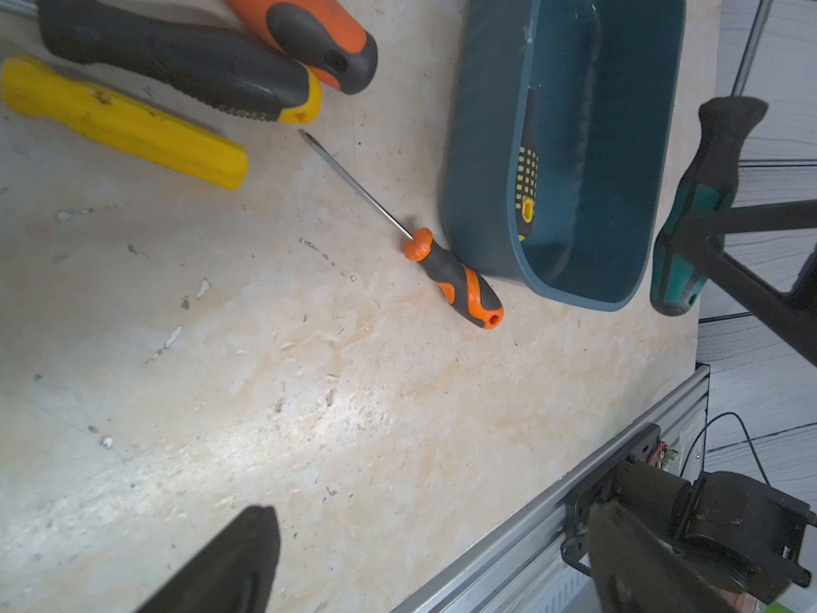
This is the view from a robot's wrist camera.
the small orange screwdriver @ (470, 295) forward offset from the jaw tips along the gripper's axis: 14 centimetres.
the small orange screwdriver @ (470, 295) lateral offset from the jaws: 3 centimetres right.
